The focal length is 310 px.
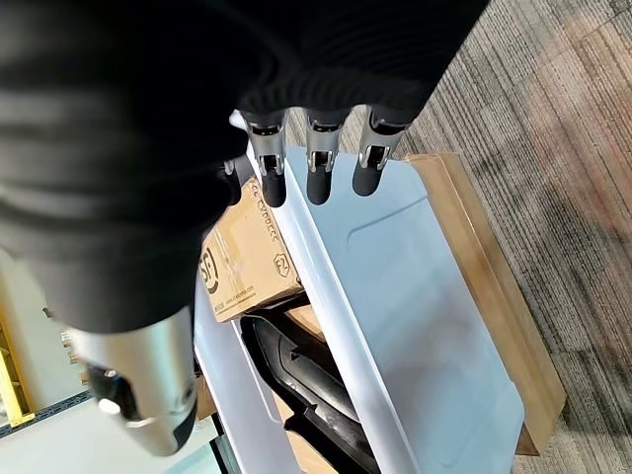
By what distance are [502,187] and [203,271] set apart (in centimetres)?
52.4

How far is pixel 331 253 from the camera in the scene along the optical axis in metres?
0.264

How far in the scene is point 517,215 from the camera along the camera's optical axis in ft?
1.722

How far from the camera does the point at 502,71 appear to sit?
0.496 m

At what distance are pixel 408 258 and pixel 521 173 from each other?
0.312 metres

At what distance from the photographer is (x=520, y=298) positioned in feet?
1.754

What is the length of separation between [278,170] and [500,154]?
0.522m

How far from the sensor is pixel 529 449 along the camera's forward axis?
426mm

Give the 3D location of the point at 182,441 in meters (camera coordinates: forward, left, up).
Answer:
(0.088, 0.033, -0.053)

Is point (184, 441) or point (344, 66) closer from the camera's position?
point (344, 66)

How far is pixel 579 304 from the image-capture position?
49.1 cm

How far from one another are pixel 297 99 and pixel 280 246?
273 millimetres

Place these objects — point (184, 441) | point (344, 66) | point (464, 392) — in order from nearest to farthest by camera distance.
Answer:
1. point (344, 66)
2. point (184, 441)
3. point (464, 392)

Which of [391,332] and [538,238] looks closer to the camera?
[391,332]

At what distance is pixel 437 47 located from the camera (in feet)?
0.213

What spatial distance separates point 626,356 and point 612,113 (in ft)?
1.162

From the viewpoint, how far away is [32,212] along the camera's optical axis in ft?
0.160

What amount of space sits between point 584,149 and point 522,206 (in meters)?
0.109

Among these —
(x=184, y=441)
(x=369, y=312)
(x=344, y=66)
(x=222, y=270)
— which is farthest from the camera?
(x=222, y=270)

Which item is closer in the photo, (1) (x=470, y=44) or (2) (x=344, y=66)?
(2) (x=344, y=66)

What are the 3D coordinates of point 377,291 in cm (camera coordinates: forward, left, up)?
(29.5, -7.3, -3.8)

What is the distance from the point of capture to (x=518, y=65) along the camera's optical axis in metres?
0.478

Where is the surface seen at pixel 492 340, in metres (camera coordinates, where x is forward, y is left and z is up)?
(0.434, -0.265, -0.122)
